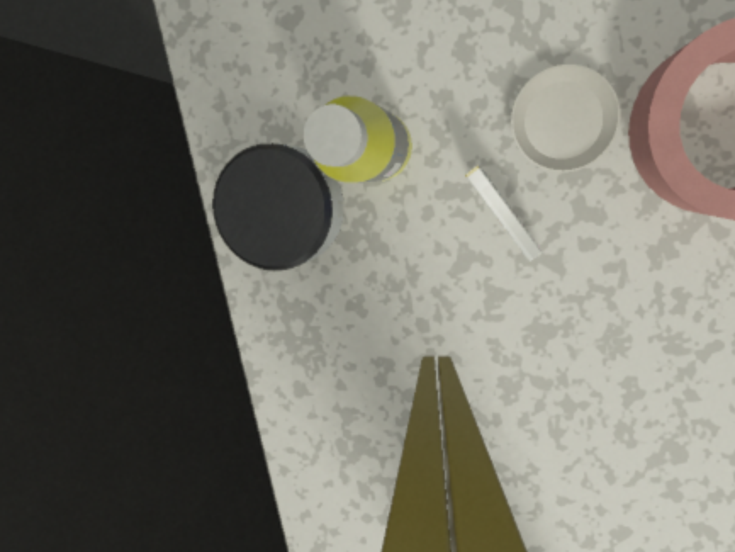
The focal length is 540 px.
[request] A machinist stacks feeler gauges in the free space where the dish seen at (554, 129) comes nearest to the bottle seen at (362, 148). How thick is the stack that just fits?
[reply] About 6.6 cm.
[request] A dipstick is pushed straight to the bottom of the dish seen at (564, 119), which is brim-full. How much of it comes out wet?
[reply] About 0.8 cm.
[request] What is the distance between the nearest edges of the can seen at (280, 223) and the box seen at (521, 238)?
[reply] About 8.7 cm.
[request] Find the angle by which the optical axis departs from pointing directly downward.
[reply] About 17 degrees.
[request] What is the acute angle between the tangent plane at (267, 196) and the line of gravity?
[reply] About 90 degrees.
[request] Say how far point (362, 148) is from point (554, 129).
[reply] About 14.1 cm.
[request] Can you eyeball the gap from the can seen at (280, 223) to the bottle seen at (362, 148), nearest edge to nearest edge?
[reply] About 1.2 cm.
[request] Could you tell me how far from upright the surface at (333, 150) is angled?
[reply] About 90 degrees.
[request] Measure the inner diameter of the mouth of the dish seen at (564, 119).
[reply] About 6.3 cm.
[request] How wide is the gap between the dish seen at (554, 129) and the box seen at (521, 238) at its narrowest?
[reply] About 2.6 cm.
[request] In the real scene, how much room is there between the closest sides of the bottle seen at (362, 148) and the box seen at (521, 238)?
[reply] About 4.1 cm.
